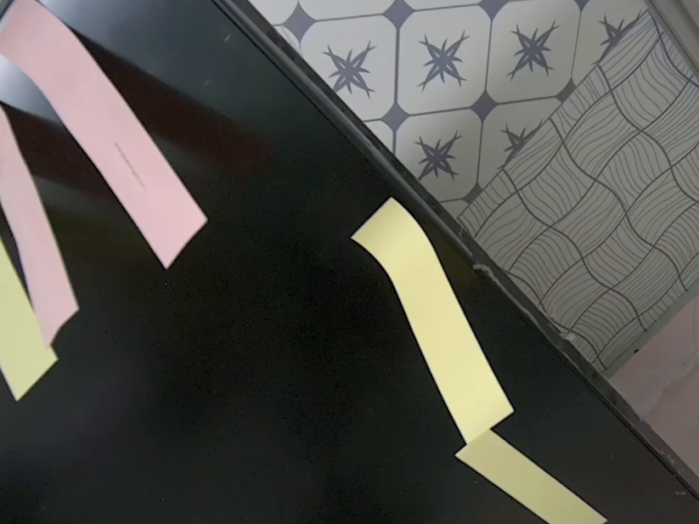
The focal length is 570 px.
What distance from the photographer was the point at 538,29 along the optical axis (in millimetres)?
523

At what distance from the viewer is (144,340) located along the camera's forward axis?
0.742 ft

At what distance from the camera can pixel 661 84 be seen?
1.742 ft

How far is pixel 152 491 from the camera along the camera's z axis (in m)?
0.263

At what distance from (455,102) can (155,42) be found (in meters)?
0.418

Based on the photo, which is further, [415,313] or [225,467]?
[225,467]

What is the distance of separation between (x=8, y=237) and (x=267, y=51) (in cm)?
9.3

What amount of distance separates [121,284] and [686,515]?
241 millimetres

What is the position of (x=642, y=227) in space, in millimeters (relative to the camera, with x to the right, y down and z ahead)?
(329, -38, 587)

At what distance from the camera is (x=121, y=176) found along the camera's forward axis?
177 millimetres

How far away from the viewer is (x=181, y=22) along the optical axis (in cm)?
17.3

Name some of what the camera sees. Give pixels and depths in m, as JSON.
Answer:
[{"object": "screen", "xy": [141, 487], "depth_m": 0.263}]

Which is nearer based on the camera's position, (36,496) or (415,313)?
(415,313)

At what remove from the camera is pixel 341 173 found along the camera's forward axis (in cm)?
18.3

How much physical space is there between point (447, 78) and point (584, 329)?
0.316 meters

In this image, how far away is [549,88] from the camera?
54.2 cm

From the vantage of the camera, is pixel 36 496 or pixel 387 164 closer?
pixel 387 164

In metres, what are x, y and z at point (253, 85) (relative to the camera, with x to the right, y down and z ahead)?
(-0.024, -0.046, 0.176)
